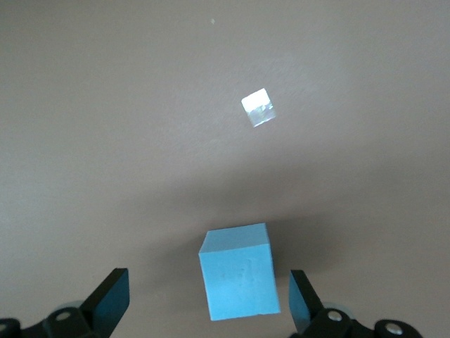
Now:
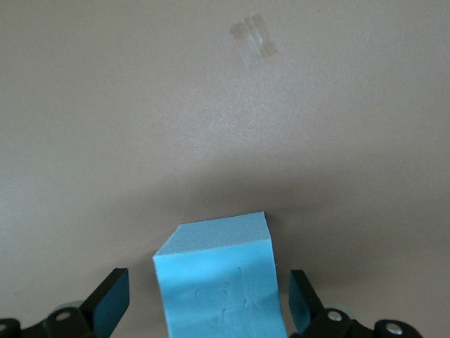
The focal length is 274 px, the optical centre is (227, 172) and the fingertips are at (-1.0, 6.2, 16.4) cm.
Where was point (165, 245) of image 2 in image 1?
[203, 245]
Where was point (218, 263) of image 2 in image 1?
[236, 258]
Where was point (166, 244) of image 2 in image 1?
[204, 245]
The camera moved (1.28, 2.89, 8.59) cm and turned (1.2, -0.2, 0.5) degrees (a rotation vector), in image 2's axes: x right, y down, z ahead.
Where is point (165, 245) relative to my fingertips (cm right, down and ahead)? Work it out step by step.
In image 1: (203, 245)
Lens distortion: small
Without the rotation = (203, 245) rotated by (-1.2, 0.2, -0.5) degrees = (204, 251)
Shift in x = 204 − 165 = 39 px
Pixels from centre = 204 − 227 = -23 px
Depth = (focal length × move right − pixels from centre × move ahead) ÷ shift = (274 × 1.28 − (-23) × 8.59) ÷ 39 = (350.72 − (-197.57)) ÷ 39 = 548.29 ÷ 39 = 14.1 cm
Right of the camera = (x − centre x) × depth ÷ focal length = (165 − 227) × 14.1 ÷ 274 = -3.2 cm
Down from the camera = (y − centre y) × depth ÷ focal length = (245 − 172) × 14.1 ÷ 274 = 3.8 cm
From the fingertips = (right, down, depth) − fingertips = (-3.2, 3.8, 14.1) − (-1.0, 6.2, 16.4) = (-2.2, -2.4, -2.3) cm
Would the fingertips close on that exact spot? no
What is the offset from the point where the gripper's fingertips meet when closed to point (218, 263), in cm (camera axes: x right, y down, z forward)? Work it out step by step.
In image 1: (236, 258)
Lens distortion: small
Without the rotation = (236, 258) rotated by (-1.2, 0.2, -0.5) degrees = (238, 264)
Shift in x = 238 − 218 = 20 px
Pixels from centre = 238 − 227 = 11 px
Depth = (focal length × move right − pixels from centre × move ahead) ÷ shift = (274 × 1.28 − 11 × 8.59) ÷ 20 = (350.72 − 94.49) ÷ 20 = 256.23 ÷ 20 = 12.8 cm
Right of the camera = (x − centre x) × depth ÷ focal length = (218 − 227) × 12.8 ÷ 274 = -0.4 cm
Down from the camera = (y − centre y) × depth ÷ focal length = (263 − 172) × 12.8 ÷ 274 = 4.3 cm
From the fingertips = (right, down, depth) − fingertips = (-0.4, 4.3, 12.8) − (-1.0, 6.2, 16.4) = (0.6, -1.9, -3.6) cm
Would the fingertips close on that exact spot? no
